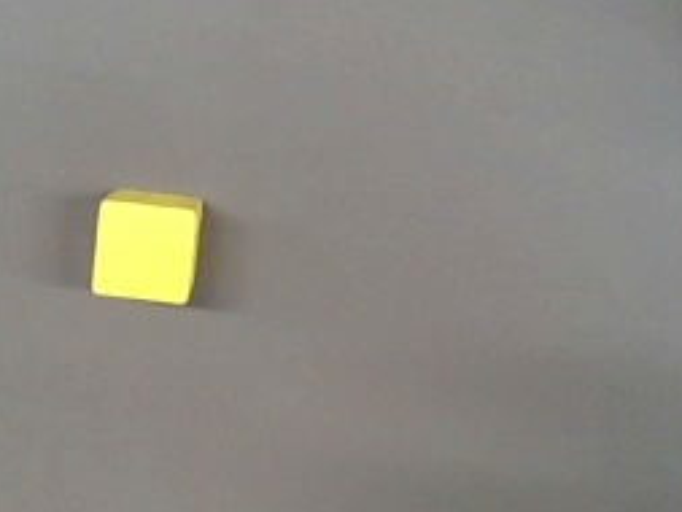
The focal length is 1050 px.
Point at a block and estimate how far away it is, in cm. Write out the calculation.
Position in the image: (146, 246)
Edges: (92, 240), (199, 252)
Apparent size = sqrt((199 - 92)^2 + (252 - 240)^2) = 108 px
Actual size: about 5.4 cm
Depth = focal length * actual size / apparent size = 1050 * 5.4 / 108 = 52.5 cm
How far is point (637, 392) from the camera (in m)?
0.586
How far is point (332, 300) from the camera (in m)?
0.581
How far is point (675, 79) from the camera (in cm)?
55.8
